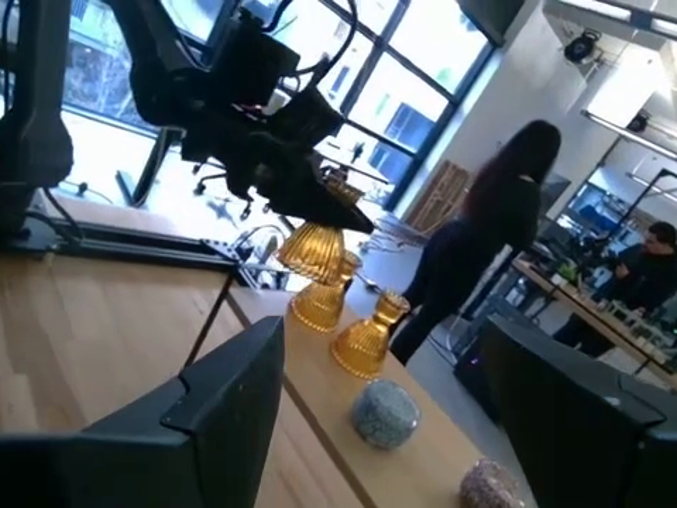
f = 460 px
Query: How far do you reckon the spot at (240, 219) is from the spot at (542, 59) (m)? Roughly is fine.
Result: Around 3.8 meters.
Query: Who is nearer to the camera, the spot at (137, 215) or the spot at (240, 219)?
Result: The spot at (137, 215).
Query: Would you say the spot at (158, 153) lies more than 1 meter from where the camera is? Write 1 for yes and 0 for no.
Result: 1
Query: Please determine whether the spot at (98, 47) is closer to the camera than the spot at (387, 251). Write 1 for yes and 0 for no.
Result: 1
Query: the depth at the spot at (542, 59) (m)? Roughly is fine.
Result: Around 4.9 meters.
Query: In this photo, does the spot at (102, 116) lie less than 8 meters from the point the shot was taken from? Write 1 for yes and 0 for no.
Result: 1
